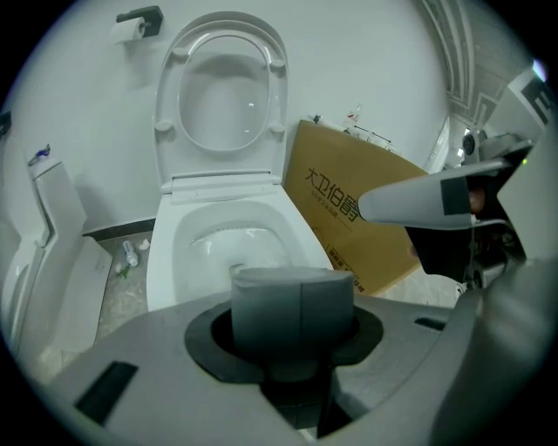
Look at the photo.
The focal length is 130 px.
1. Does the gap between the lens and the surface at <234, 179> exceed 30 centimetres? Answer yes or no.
yes
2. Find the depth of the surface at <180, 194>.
about 30.2 centimetres
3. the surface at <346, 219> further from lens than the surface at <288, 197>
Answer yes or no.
yes
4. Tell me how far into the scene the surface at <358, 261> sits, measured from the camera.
about 46.1 centimetres
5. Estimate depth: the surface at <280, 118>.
about 32.8 centimetres
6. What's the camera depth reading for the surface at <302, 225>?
about 32.9 centimetres
